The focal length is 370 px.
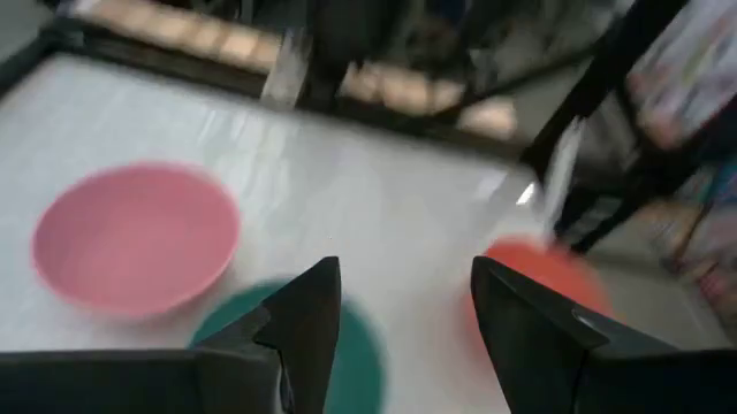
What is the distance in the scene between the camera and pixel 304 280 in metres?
0.089

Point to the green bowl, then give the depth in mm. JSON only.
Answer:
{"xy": [350, 338], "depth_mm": 327}

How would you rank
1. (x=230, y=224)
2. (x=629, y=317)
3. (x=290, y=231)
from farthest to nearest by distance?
1. (x=629, y=317)
2. (x=290, y=231)
3. (x=230, y=224)

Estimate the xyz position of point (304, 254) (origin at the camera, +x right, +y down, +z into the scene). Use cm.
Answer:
(-7.7, 5.1, 43.2)

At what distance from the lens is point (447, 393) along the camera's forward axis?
0.374 metres

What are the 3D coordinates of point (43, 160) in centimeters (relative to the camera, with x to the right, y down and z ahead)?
(-36.4, -5.6, 40.9)

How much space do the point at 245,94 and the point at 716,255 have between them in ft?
8.987

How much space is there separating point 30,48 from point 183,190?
339 mm

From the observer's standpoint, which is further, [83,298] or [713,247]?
[713,247]

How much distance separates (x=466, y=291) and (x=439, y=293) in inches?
1.53

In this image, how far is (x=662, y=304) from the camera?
2.039 m

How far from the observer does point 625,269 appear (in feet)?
7.019

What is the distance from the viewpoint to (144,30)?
0.561 metres

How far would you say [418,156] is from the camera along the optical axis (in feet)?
2.006

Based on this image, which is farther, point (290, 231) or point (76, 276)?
point (290, 231)

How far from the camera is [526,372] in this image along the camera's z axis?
0.076 m

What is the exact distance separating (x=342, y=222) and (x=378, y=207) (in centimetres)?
6.1

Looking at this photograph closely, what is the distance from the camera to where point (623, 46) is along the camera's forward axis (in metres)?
0.501
